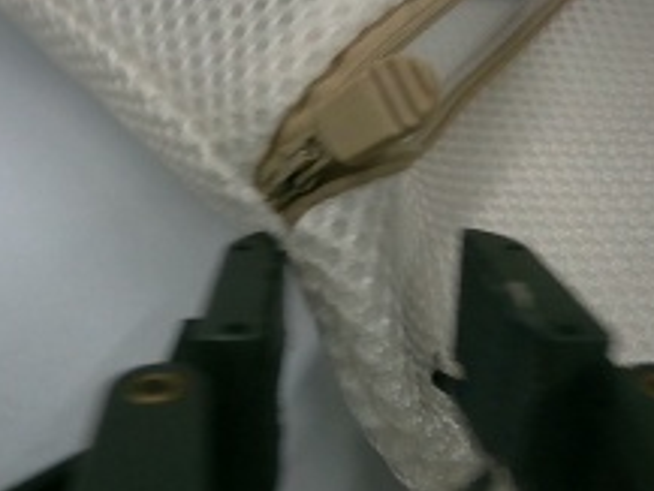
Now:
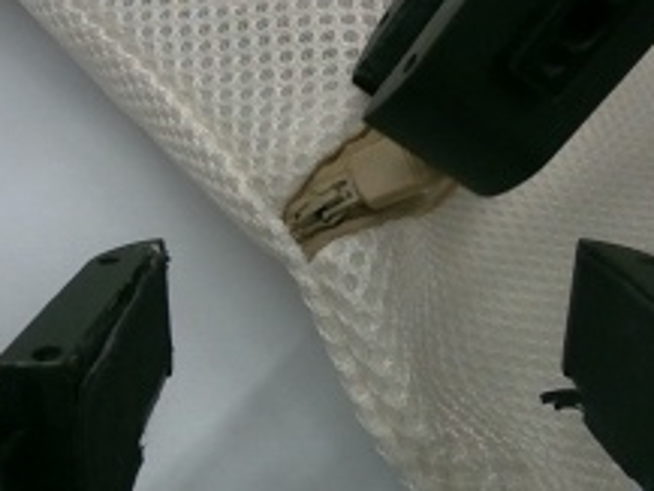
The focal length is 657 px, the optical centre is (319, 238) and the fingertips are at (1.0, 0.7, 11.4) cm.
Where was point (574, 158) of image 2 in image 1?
[590, 68]
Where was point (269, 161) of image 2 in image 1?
[228, 121]
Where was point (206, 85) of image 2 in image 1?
[150, 37]
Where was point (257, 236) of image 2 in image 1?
[228, 210]
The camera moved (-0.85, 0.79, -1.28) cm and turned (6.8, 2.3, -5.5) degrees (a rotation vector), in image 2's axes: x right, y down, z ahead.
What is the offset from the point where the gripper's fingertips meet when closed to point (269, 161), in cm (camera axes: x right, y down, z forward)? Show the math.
Match in image 1: (228, 121)
Lens distortion: small
With the camera's turn undone = (228, 121) rotated by (-6.8, -2.3, 5.5) degrees = (210, 190)
Parallax in x = 210 - 269 = -59 px
Pixels from centre = 210 - 319 = -109 px
Depth = (focal length * move right - pixels from centre * move ahead) / parallax = (657 * (-0.85) - (-109) * (-1.28)) / (-59) = (-558.45 - 139.52) / (-59) = -697.97 / (-59) = 11.8 cm
Right of the camera = (x - centre x) * depth / focal length = (269 - 319) * 11.8 / 657 = -0.9 cm
Down from the camera = (y - centre y) * depth / focal length = (161 - 238) * 11.8 / 657 = -1.4 cm
Offset = (right, down, depth) - fingertips = (-0.9, -1.4, 11.8) - (1.0, 0.7, 11.4) = (-1.9, -2.1, 0.4) cm
Between the fingers? no
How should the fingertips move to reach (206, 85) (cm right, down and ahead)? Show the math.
Match in image 1: (150, 37)
Lens distortion: small
With the camera's turn undone = (150, 37) rotated by (-6.8, -2.3, 5.5) degrees = (143, 102)
Parallax in x = 143 - 206 = -63 px
Pixels from centre = 143 - 319 = -176 px
Depth = (focal length * move right - pixels from centre * move ahead) / parallax = (657 * (-0.85) - (-176) * (-1.28)) / (-63) = (-558.45 - 225.28) / (-63) = -783.73 / (-63) = 12.4 cm
Right of the camera = (x - centre x) * depth / focal length = (206 - 319) * 12.4 / 657 = -2.1 cm
Down from the camera = (y - centre y) * depth / focal length = (85 - 238) * 12.4 / 657 = -2.9 cm
Offset = (right, down, depth) - fingertips = (-2.1, -2.9, 12.4) - (1.0, 0.7, 11.4) = (-3.1, -3.6, 1.0) cm
Between the fingers? no
